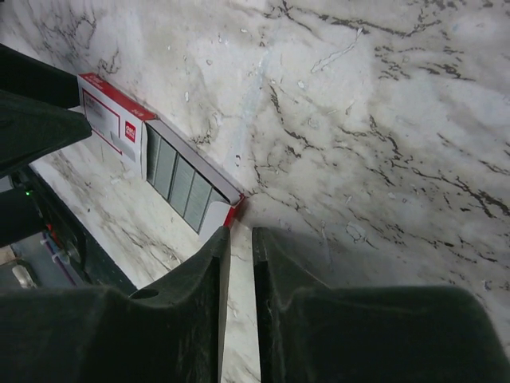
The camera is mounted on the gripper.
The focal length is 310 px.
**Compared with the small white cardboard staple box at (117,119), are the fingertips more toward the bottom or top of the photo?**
bottom

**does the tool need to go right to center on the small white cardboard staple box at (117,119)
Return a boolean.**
false

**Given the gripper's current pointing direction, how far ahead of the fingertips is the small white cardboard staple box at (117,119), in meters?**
0.069 m

